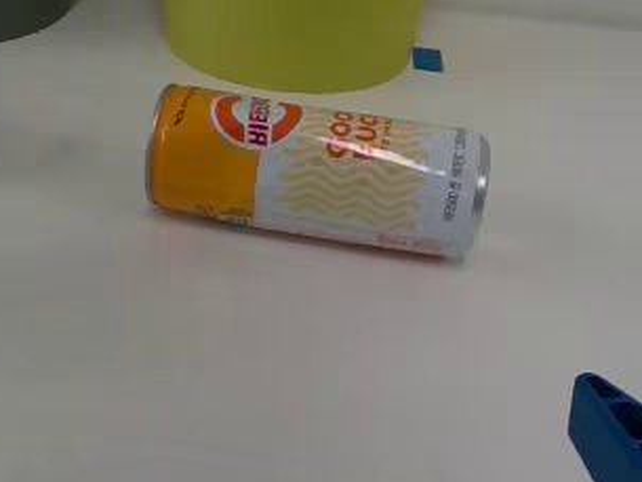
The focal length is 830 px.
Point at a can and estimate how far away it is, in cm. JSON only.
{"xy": [262, 163], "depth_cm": 32.2}
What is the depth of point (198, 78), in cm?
47.3
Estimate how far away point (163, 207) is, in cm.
35.7
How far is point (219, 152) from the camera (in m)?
0.32
